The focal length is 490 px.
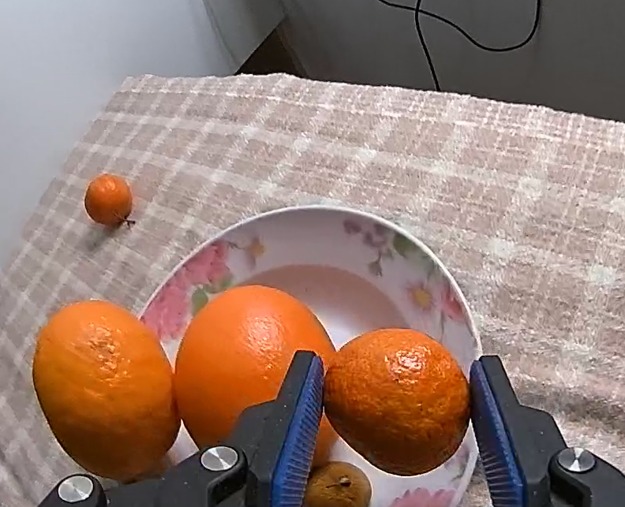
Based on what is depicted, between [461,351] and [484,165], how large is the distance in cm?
11.6

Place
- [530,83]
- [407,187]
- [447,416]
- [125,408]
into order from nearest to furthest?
[447,416]
[125,408]
[407,187]
[530,83]

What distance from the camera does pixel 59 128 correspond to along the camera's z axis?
1.561ft

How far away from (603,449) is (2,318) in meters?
0.447

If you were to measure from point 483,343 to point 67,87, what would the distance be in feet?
1.617

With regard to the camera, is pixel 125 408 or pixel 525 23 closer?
pixel 125 408

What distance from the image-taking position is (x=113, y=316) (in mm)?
175

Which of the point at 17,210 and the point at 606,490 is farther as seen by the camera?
the point at 17,210

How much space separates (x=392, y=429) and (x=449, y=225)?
14.3 cm

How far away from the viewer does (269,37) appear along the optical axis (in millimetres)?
701

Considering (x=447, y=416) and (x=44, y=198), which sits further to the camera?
(x=44, y=198)

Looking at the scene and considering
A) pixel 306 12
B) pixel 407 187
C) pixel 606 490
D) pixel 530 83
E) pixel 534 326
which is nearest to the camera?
pixel 606 490

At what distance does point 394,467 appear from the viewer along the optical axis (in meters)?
0.113

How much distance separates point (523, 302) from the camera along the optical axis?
194mm

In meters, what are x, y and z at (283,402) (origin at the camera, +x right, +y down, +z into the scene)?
(-0.007, 0.031, 0.099)

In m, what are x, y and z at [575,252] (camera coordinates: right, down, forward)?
(0.116, 0.000, 0.193)

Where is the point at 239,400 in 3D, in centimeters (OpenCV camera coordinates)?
(-2.5, 4.8, 15.5)

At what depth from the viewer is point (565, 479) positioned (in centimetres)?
6.7

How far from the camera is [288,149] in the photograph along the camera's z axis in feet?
1.016

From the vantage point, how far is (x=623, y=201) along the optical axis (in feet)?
0.636

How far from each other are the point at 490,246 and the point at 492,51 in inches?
16.00

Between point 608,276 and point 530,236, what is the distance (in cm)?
4.1

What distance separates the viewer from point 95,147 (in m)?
0.438
